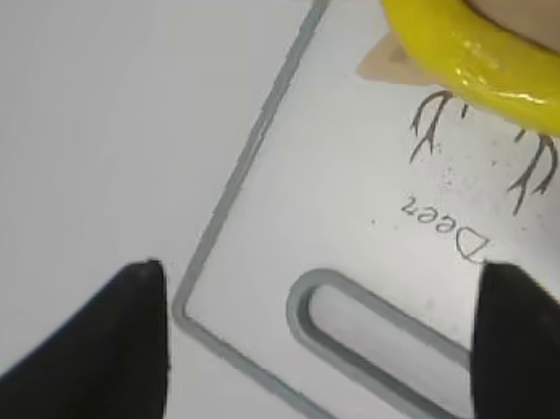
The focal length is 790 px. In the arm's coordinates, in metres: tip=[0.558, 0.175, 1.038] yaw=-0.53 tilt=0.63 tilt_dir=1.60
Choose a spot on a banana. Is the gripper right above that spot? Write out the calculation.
Banana: pixel (552, 94)
Spot straight below the gripper: (519, 272)
Error right in the image ≈ 0.020 m
Error up in the image ≈ 0.074 m
Image right, in the arm's axes = (cos(yaw), sin(yaw)) = (cos(-0.53), sin(-0.53)) = (0.863, -0.506)
Image up, in the arm's axes = (-sin(yaw), cos(yaw)) = (0.506, 0.863)
Move = error right * image right + error up * image up = 0.020 * (0.863, -0.506) + 0.074 * (0.506, 0.863) = (0.055, 0.054) m
Target = tip + move = (0.558, 0.175) + (0.055, 0.054) = (0.613, 0.229) m
Distance to move = sqrt(0.055^2 + 0.054^2) = 0.077 m
Lined up (within 0.02 m)? 0.077 >= 0.02, so no
